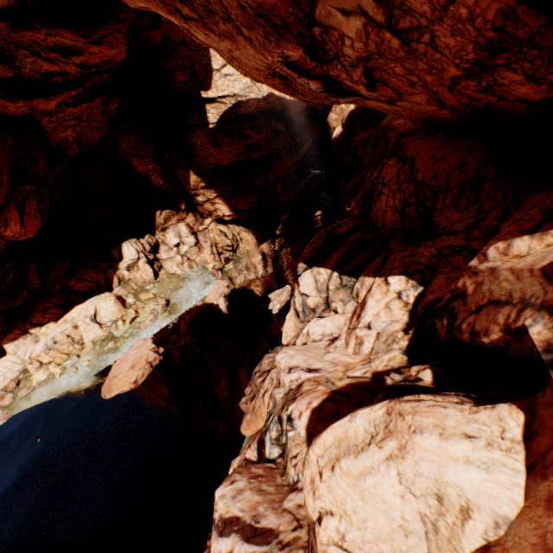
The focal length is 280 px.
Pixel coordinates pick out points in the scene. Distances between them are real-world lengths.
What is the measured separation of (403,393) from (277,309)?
49.3ft

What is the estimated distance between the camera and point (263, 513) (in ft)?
17.3

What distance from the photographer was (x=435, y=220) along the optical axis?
362 inches

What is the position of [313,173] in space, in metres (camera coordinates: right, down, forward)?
(8.40, -23.61, 63.22)

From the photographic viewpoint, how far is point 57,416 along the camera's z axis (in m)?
18.1

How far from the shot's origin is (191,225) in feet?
98.6

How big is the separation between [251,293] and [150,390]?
415 inches

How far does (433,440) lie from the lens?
9.78 feet

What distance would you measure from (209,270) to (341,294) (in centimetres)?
2001

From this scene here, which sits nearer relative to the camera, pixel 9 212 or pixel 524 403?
pixel 524 403

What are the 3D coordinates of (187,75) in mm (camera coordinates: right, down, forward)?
(-8348, -18936, 26062)

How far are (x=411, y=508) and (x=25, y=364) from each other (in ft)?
97.4

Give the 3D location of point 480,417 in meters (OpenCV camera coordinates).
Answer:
(2.44, 1.69, 3.30)

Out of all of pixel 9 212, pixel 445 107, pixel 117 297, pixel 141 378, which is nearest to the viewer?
pixel 445 107

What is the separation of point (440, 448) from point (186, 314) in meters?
23.6

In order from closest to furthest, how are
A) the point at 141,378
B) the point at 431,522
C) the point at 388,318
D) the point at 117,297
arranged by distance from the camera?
the point at 431,522 → the point at 388,318 → the point at 141,378 → the point at 117,297

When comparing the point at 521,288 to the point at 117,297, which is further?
the point at 117,297

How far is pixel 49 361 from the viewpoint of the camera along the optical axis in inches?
853

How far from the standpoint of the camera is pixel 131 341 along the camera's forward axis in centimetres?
2289

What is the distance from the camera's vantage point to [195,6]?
439 inches

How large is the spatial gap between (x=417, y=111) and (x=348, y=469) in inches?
519

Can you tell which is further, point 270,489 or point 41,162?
point 41,162

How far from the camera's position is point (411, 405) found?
3.55 m
